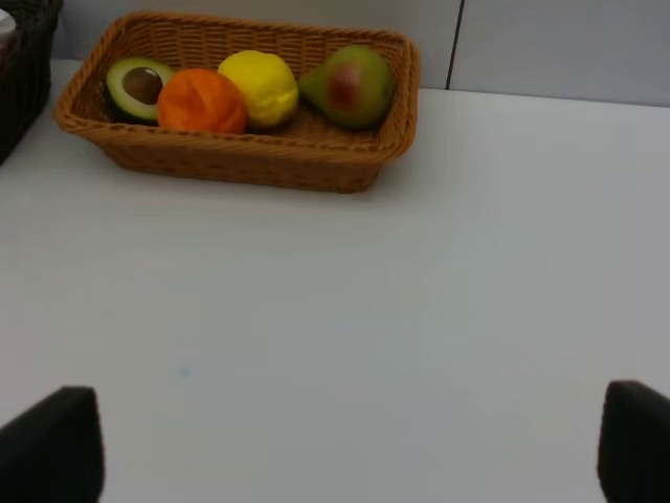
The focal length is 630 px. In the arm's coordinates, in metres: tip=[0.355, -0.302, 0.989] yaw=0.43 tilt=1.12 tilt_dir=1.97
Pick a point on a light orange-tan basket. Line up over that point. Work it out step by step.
Light orange-tan basket: pixel (310, 154)
Where the gripper would land: below the image
Error right in the image ~ -0.009 m
Error up in the image ~ 0.313 m
Image right, in the arm's axes = (cos(yaw), sin(yaw)) = (cos(0.43), sin(0.43)) = (0.909, 0.417)
Image up, in the arm's axes = (-sin(yaw), cos(yaw)) = (-0.417, 0.909)
Move = error right * image right + error up * image up = -0.009 * (0.909, 0.417) + 0.313 * (-0.417, 0.909) = (-0.139, 0.281) m
Target = tip + move = (0.355, -0.302) + (-0.139, 0.281) = (0.216, -0.021) m
Distance to move = sqrt((-0.139)**2 + 0.281**2) = 0.313 m
Lined up to begin with (within 0.02 m)? 0.313 >= 0.02, so no
